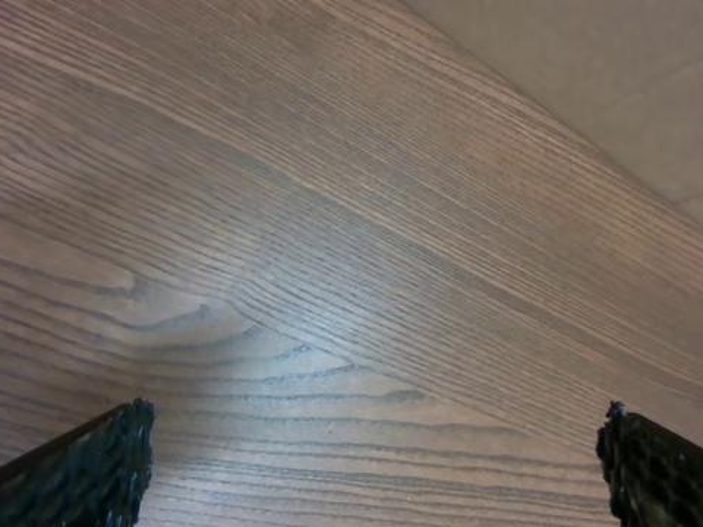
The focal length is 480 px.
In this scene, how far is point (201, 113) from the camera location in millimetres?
283

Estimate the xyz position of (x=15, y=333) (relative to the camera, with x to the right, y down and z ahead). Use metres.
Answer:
(-0.159, 0.033, 0.234)

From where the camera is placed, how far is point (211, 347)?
0.266 m

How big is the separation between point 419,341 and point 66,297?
203 mm

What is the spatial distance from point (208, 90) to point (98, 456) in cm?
24.8

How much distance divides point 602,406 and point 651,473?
33.7 cm

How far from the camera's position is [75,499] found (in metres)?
0.077

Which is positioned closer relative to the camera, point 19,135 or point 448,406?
point 19,135

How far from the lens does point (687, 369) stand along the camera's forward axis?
1.371ft

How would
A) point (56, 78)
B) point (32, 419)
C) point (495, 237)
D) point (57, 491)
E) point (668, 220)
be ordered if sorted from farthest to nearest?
1. point (668, 220)
2. point (495, 237)
3. point (56, 78)
4. point (32, 419)
5. point (57, 491)

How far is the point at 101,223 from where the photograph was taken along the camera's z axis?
0.255 m

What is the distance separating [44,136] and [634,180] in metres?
0.455

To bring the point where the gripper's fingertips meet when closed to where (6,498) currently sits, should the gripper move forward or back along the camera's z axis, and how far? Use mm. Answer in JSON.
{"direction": "back", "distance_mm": 32}

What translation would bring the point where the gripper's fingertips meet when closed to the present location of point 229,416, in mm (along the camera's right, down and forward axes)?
(-72, 50, 169)

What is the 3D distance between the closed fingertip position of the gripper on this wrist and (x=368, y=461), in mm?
214

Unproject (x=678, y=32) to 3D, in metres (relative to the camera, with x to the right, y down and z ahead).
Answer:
(0.212, -0.149, 0.291)

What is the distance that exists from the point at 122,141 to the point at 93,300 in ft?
0.285

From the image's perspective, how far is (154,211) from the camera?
26.5 cm

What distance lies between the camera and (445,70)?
35.7 centimetres

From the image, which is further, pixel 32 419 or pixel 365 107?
pixel 365 107

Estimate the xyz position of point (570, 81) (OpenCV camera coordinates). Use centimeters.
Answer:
(17.0, -14.2, 35.7)

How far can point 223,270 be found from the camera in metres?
0.274

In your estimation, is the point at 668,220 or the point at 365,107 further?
the point at 668,220

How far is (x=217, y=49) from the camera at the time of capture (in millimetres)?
292

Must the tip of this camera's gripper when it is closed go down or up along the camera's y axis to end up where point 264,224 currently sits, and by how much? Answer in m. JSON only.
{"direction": "up", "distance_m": 0.057}

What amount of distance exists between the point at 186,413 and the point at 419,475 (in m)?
0.149

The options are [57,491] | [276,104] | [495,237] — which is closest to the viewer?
[57,491]
